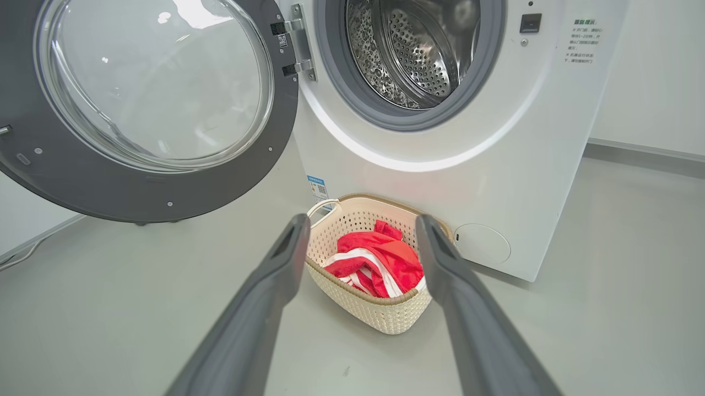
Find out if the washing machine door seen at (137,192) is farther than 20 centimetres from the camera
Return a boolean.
True
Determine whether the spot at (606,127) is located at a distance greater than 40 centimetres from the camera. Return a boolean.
True
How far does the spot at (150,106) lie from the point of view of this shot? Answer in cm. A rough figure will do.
33
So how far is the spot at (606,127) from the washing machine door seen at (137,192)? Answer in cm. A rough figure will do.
108
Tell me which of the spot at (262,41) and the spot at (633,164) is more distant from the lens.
spot at (633,164)
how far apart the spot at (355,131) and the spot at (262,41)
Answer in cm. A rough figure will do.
22
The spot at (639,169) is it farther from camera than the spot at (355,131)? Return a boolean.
True
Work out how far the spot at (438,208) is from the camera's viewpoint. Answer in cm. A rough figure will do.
50
